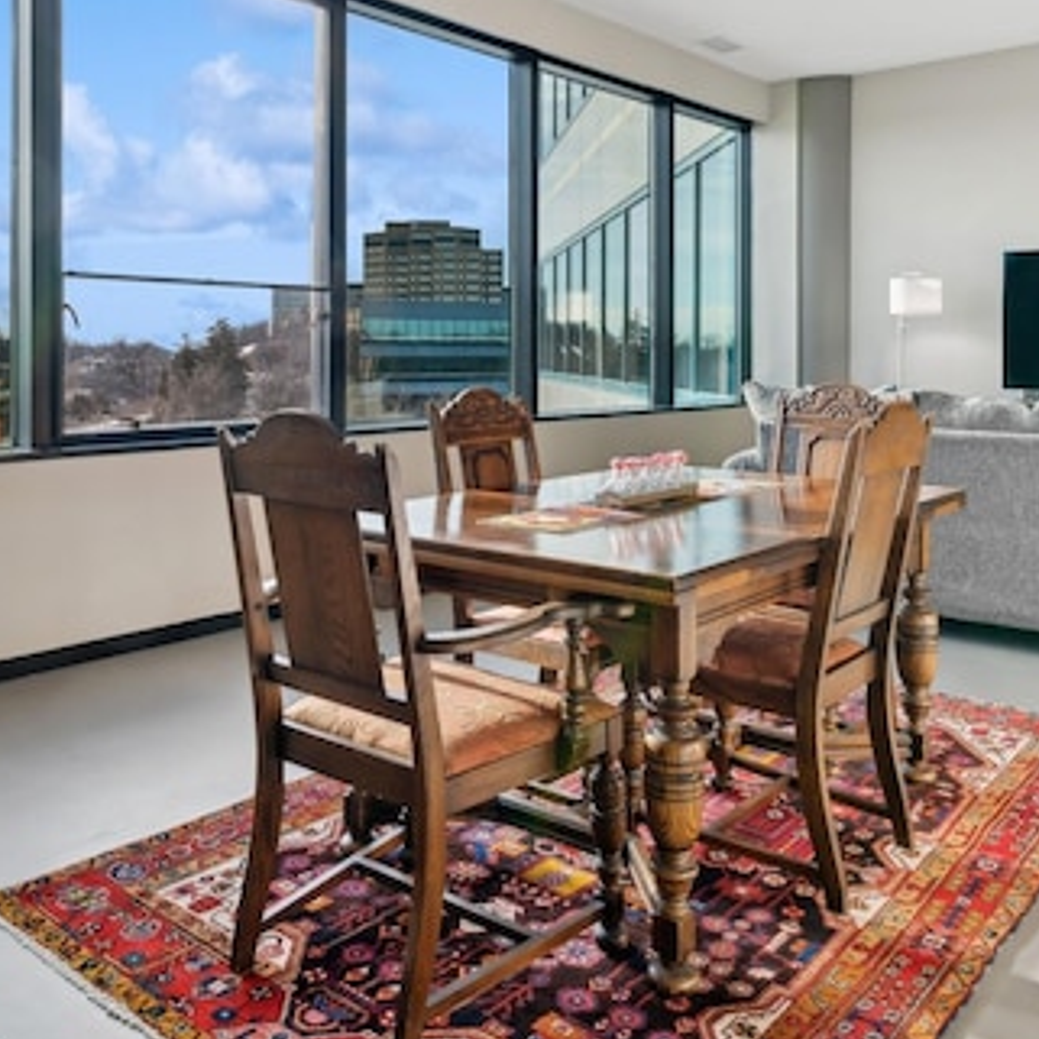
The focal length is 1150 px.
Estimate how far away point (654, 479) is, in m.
2.81
